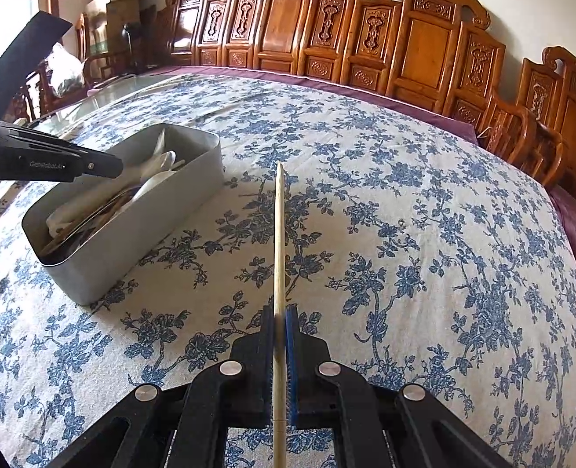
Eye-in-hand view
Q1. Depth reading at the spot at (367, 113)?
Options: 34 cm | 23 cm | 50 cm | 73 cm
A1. 50 cm

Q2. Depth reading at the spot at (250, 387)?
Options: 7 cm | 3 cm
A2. 7 cm

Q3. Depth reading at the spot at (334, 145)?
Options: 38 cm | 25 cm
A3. 38 cm

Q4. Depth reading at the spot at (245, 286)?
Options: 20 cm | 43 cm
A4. 20 cm

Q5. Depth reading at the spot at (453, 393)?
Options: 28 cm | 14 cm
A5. 14 cm

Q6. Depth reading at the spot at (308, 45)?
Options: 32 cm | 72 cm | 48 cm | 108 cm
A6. 108 cm

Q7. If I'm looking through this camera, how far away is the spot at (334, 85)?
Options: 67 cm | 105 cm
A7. 105 cm

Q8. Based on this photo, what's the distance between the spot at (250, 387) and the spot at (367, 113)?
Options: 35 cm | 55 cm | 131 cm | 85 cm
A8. 55 cm

